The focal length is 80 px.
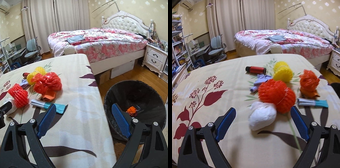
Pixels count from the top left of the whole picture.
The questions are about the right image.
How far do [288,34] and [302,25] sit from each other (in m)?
1.371

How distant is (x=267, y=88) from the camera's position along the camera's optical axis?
0.146 meters

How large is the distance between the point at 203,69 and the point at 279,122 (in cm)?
45.7

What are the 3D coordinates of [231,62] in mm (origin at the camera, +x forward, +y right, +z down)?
(376, -124, -109)

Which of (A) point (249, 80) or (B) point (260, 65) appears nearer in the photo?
(A) point (249, 80)

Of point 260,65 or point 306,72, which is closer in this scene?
point 306,72

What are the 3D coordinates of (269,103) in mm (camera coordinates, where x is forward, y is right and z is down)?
(138, 23, 35)

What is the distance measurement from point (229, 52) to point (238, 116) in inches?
112.30

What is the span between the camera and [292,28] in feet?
6.798

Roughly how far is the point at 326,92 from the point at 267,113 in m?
0.200

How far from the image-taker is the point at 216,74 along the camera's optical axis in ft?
1.015

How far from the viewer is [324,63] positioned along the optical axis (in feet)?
4.516

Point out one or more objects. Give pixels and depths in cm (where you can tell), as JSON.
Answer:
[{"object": "red-orange plastic bag", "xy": [309, 80], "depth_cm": 14.7}, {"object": "yellow foam net", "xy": [282, 73]}, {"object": "red bottle", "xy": [256, 69], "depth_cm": 25.3}, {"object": "purple scrap", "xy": [260, 80]}, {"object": "floral tablecloth", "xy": [210, 80], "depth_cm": 28.2}, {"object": "white crumpled wad", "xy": [262, 119], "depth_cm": 11.1}]

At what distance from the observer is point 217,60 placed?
6.704ft

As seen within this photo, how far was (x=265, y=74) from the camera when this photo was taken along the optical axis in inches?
10.05

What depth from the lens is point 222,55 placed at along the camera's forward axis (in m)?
2.227

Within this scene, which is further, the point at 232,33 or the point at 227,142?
the point at 232,33

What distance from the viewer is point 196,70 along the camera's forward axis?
404 mm
